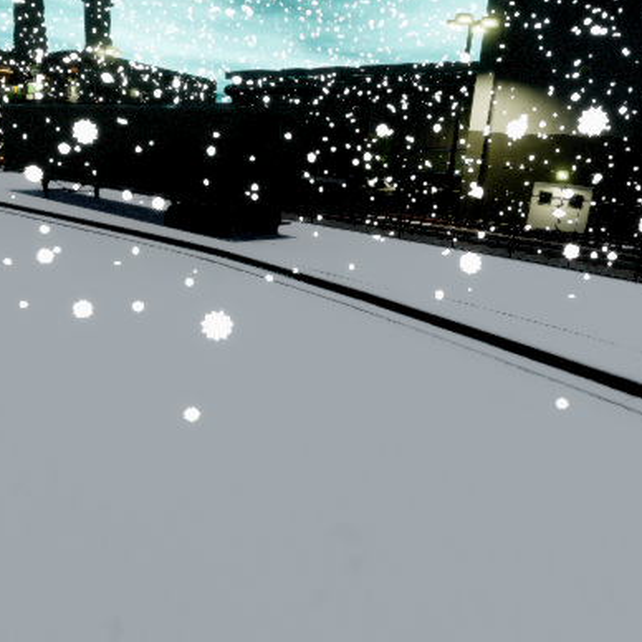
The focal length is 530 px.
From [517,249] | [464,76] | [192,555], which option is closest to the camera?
[192,555]

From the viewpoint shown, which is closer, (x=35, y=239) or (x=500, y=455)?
(x=500, y=455)

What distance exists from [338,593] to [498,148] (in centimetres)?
3029

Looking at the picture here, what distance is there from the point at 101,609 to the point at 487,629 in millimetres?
2239

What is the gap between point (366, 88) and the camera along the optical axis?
42.9m

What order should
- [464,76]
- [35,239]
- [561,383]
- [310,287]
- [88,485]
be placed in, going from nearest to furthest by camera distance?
[88,485]
[561,383]
[310,287]
[35,239]
[464,76]

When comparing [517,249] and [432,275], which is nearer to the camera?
[432,275]

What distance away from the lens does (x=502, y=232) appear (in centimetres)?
2311

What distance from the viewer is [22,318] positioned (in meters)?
7.87

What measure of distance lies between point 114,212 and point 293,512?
17.5 metres

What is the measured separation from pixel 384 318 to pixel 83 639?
7200 millimetres

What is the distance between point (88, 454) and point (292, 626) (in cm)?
242

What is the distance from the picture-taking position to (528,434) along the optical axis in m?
5.63

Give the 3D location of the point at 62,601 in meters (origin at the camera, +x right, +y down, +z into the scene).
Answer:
(-1.49, 1.61, 3.14)

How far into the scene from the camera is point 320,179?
90.1 ft

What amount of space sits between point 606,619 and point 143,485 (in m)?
3.32

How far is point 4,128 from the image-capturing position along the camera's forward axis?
75.1 ft

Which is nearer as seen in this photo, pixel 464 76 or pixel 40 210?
pixel 40 210

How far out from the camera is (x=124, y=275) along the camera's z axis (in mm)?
11044

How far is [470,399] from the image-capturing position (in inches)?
251

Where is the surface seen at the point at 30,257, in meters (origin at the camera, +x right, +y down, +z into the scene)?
(-6.58, -1.47, 11.98)

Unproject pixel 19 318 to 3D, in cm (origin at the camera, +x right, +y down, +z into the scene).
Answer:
(-446, -5, 785)

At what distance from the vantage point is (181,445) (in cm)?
483
